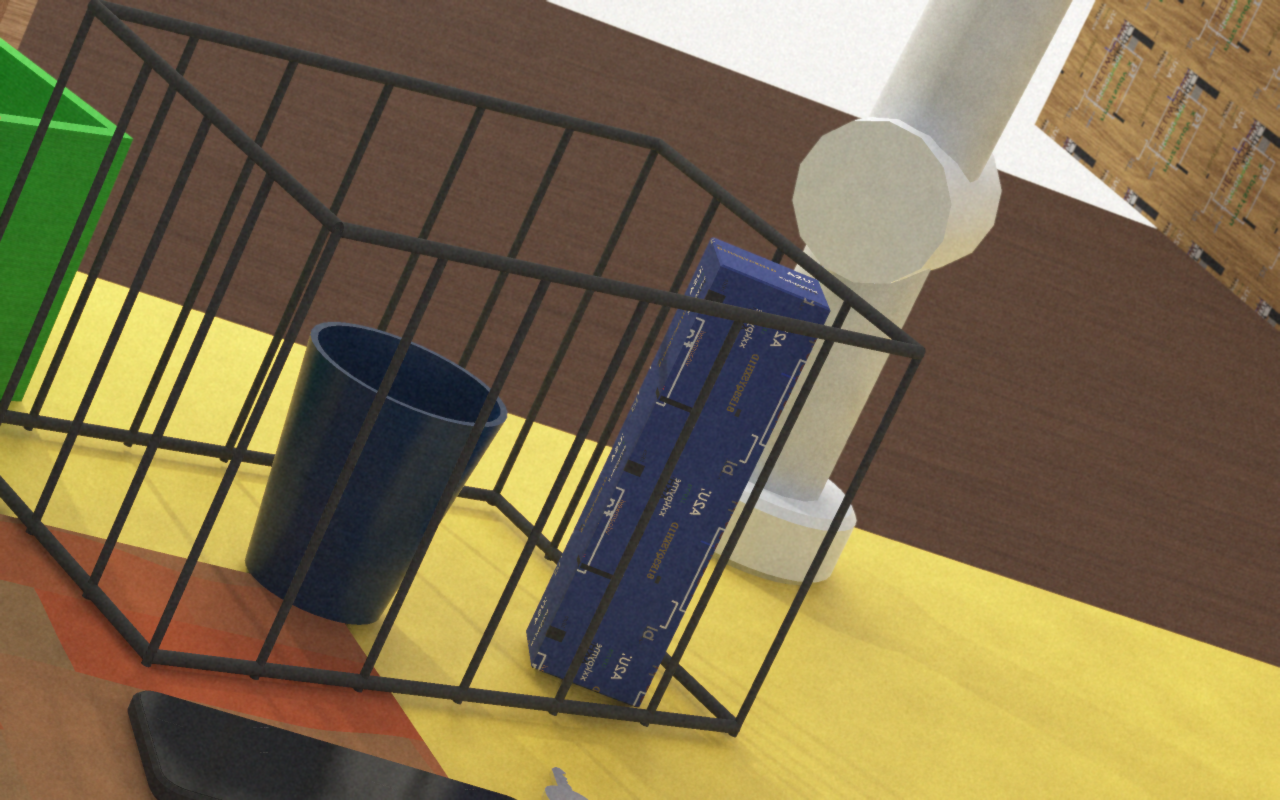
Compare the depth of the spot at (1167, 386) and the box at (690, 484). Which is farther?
the spot at (1167, 386)

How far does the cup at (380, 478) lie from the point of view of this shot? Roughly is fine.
1.6m

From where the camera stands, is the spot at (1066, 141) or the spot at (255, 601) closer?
the spot at (255, 601)

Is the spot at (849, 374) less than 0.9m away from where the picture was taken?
nope

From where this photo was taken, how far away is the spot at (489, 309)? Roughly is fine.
1.8m

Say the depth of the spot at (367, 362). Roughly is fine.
1.6m

